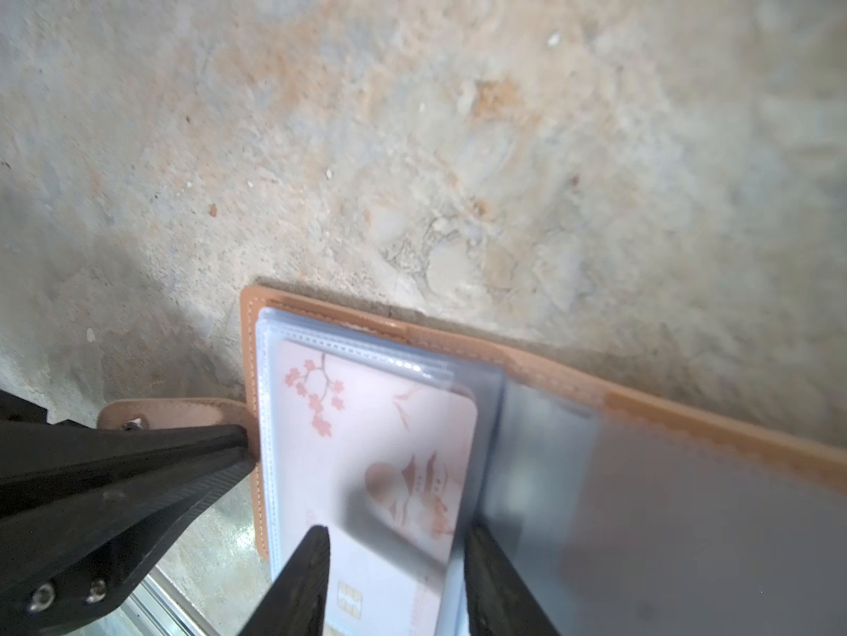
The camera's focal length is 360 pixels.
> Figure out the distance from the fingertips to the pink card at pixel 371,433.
27 mm
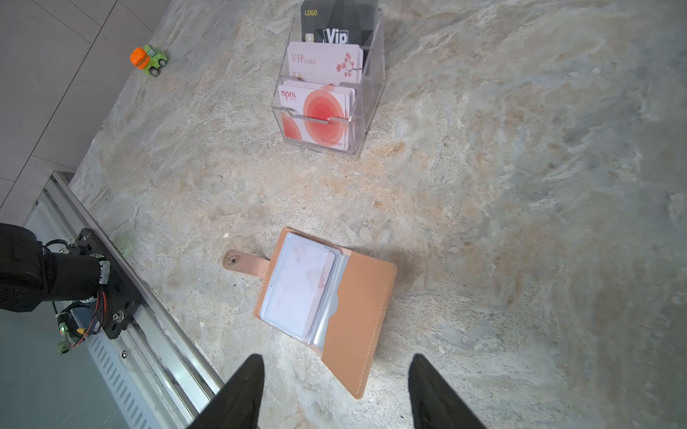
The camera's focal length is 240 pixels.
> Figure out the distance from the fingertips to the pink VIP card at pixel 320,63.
268 mm
